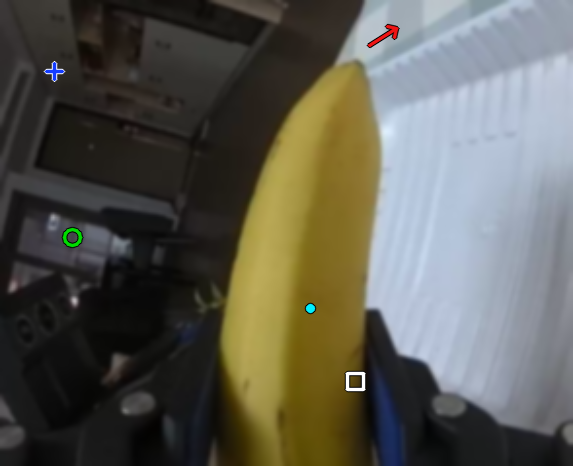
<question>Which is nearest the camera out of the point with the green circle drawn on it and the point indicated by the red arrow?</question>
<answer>the point indicated by the red arrow</answer>
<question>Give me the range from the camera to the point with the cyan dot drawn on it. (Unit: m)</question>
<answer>roughly 0.10 metres</answer>
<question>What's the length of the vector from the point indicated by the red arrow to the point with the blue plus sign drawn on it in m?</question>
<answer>roughly 4.96 metres</answer>
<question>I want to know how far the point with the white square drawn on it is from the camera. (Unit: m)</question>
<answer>roughly 0.10 metres</answer>
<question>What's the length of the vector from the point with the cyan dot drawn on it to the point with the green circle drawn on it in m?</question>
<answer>roughly 4.94 metres</answer>
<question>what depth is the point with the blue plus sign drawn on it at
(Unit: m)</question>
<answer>roughly 4.21 metres</answer>
